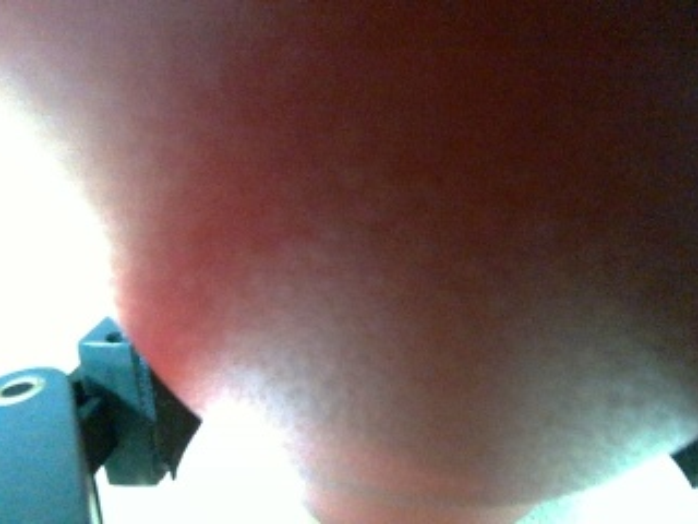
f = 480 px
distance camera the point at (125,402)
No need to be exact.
About 8cm
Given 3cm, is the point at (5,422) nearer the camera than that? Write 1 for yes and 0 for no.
0
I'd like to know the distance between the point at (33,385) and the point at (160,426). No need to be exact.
About 2cm
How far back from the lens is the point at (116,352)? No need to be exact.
About 8cm
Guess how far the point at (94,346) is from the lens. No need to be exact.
About 8cm
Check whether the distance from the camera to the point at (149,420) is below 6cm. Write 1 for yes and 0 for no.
0
